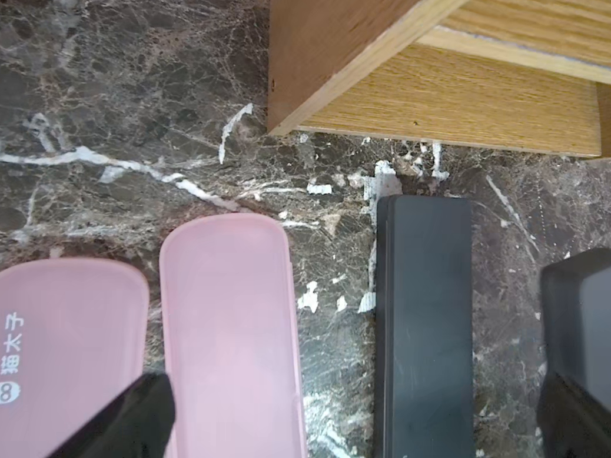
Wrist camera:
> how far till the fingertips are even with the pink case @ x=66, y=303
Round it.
8 cm
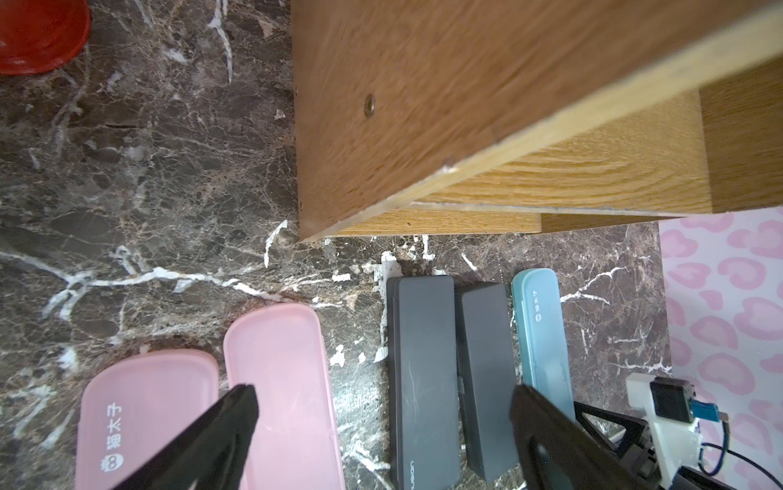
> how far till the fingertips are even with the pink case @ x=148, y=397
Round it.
6 cm
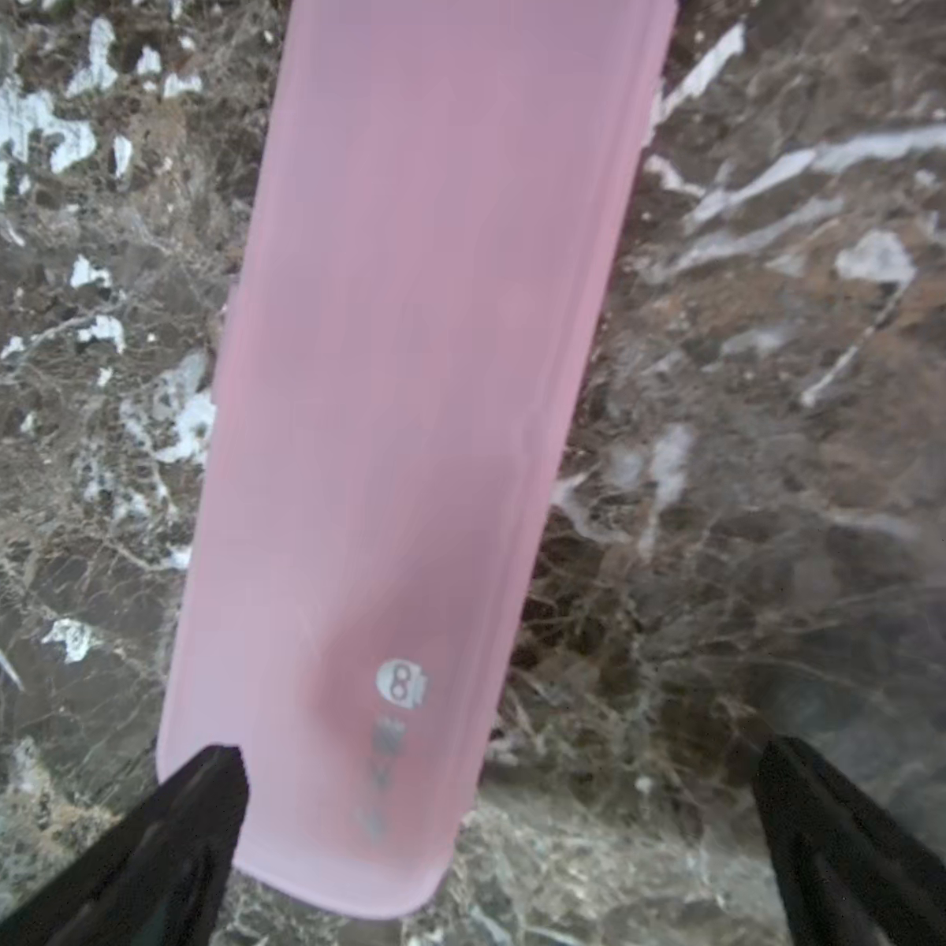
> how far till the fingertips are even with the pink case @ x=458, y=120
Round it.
7 cm
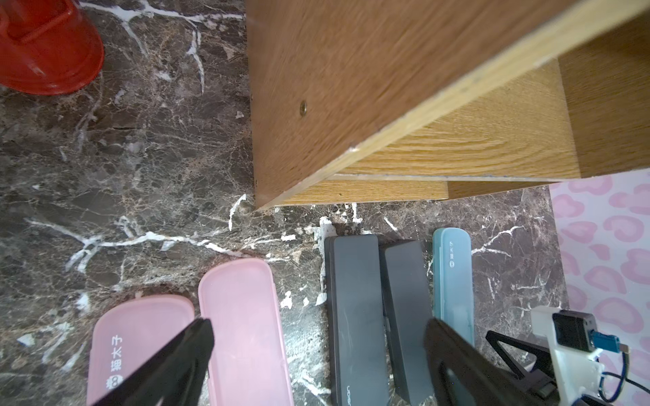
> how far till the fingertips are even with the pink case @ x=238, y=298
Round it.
10 cm
